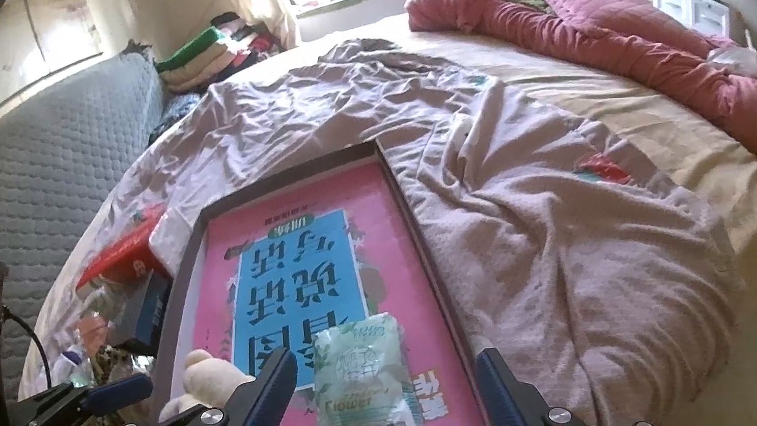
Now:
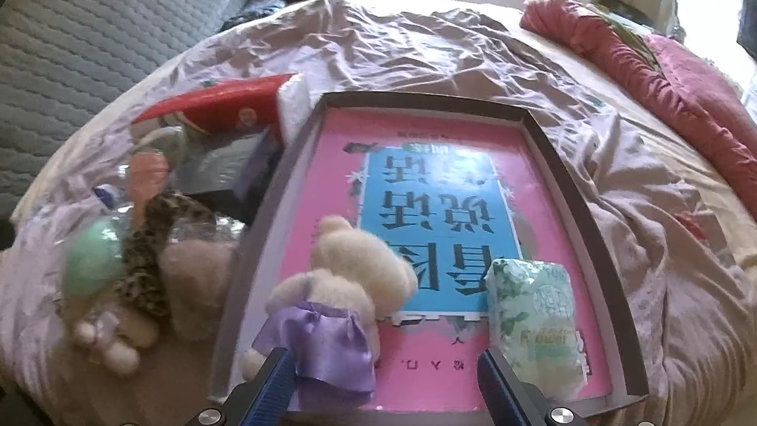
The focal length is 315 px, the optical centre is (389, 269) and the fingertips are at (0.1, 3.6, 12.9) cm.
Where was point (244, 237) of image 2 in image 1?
[153, 369]
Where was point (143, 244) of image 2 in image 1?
[99, 390]
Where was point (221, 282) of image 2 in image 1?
[143, 410]
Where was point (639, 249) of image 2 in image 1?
[516, 239]
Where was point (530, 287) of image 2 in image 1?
[334, 356]
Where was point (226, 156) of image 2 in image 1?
[131, 307]
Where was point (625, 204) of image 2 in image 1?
[499, 190]
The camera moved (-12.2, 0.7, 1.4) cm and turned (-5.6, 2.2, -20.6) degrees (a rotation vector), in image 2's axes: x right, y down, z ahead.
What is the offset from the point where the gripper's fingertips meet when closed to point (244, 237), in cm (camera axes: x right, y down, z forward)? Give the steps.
Match in image 1: (153, 369)
Lens distortion: too large to triangulate
Depth by eye ≈ 17.2 cm
Right of the camera ≈ -8.6 cm
Down from the camera ≈ -1.9 cm
From the fingertips = (right, down, depth) - fingertips = (-8.6, -1.9, 17.2) - (0.1, 3.6, 12.9) = (-8.7, -5.5, 4.3) cm
Between the fingers? no
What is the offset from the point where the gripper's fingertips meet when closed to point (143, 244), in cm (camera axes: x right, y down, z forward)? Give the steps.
Match in image 1: (99, 390)
Lens distortion: too large to triangulate
Depth by eye ≈ 15.9 cm
Right of the camera ≈ -16.1 cm
Down from the camera ≈ -1.7 cm
From the fingertips = (right, down, depth) - fingertips = (-16.1, -1.7, 15.9) - (0.1, 3.6, 12.9) = (-16.2, -5.3, 3.0) cm
Between the fingers? no
